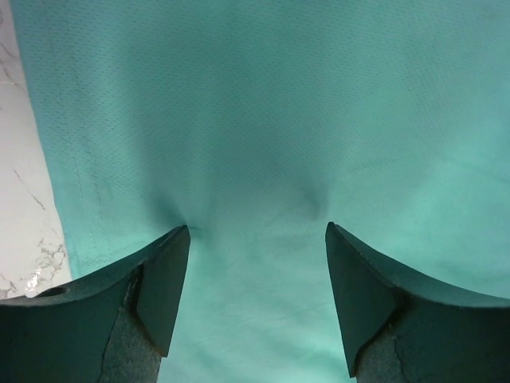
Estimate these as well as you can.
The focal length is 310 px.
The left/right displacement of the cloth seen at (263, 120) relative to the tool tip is 0.3 centimeters to the right.
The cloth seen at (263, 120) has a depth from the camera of 12.4 centimeters.
